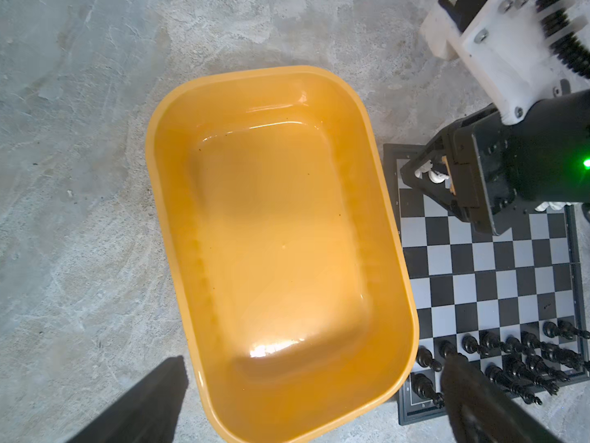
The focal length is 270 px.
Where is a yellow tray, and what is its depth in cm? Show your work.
Pixel: (156, 166)
Edges: (172, 279), (395, 226)
Apparent size = √((395 - 172)² + (279 - 226)²) = 229 px
Actual size ≈ 16.3 cm
Depth = focal length × actual size / apparent size = 270 × 16.3 / 229 = 19.2 cm
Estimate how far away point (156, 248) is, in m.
0.234
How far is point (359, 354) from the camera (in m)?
0.252
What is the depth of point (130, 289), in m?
0.227
